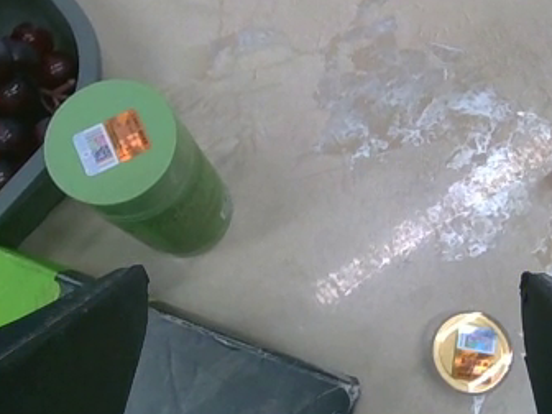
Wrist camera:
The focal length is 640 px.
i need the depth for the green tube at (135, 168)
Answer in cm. 23.9 cm
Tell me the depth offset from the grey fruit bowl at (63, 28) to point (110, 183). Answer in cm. -9.5 cm
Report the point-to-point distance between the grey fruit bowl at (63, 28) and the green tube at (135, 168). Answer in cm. 13.4 cm
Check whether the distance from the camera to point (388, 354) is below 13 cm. no
